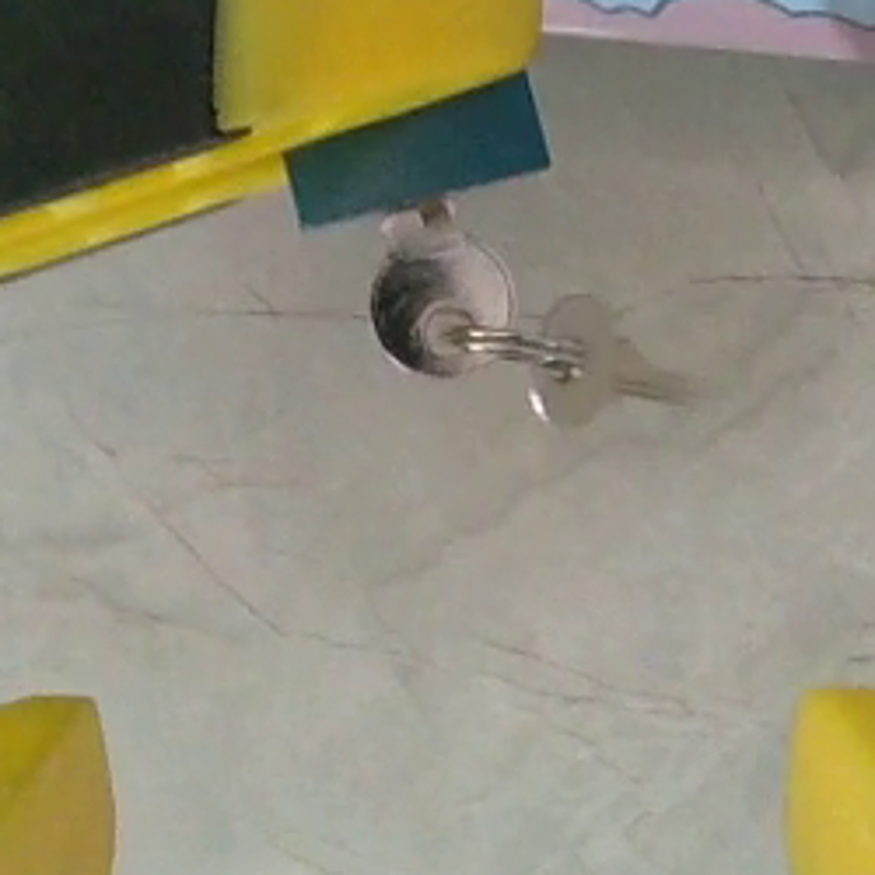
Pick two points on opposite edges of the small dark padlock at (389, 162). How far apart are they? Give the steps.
True span ≈ 2.4 cm
Opposite edges: (293, 189), (539, 120)
Span in the image = √((539 − 293)² + (189 − 120)²) = 255 px
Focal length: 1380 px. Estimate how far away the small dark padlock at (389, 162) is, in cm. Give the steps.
Distance from the camera = focal length × true span / span in the image = 1380 × 2.4 / 255 = 13.0 cm
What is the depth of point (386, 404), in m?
0.215
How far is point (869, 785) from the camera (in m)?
0.076
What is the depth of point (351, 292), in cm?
22.1
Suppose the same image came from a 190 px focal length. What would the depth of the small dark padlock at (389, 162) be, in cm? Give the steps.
Distance from the camera = focal length × true span / span in the image = 190 × 2.4 / 255 = 1.8 cm
